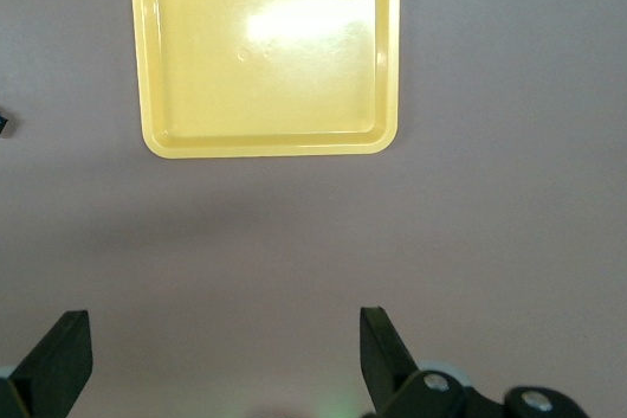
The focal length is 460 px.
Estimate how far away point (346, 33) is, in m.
0.596
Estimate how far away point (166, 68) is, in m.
0.616
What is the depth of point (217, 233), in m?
0.653
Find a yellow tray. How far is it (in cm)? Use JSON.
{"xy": [267, 42], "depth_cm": 60.2}
